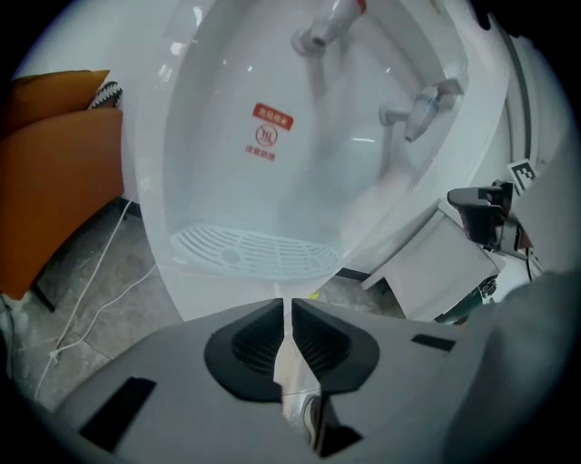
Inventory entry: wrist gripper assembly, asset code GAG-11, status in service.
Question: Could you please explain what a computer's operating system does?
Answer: It manages the computer's hardware and lets other programs run on it.

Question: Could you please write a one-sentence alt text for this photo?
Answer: A gripper with black fingers faces a glossy white basin with a slotted tray, with an orange seat to the left.

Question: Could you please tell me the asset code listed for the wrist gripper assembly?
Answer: GAG-11

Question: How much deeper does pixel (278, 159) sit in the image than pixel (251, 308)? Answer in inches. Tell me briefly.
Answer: The depth of pixel (278, 159) exceeds that of pixel (251, 308) by 1.4 inches.

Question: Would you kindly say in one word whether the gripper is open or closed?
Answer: Closed

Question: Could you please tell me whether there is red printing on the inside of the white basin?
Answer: Yes, there is.

